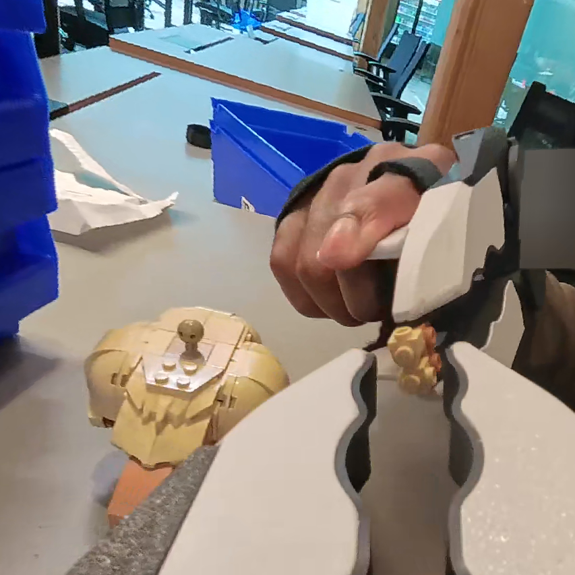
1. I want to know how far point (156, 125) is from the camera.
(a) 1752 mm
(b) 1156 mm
(b) 1156 mm
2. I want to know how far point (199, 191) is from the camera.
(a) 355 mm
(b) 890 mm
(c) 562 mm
(b) 890 mm
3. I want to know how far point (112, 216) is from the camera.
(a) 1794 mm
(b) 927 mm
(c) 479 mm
(c) 479 mm
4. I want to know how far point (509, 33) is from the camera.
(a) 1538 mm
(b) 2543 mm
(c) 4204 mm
(a) 1538 mm
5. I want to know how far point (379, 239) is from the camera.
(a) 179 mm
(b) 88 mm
(a) 179 mm
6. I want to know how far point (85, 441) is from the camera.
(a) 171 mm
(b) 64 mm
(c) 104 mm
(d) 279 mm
(d) 279 mm
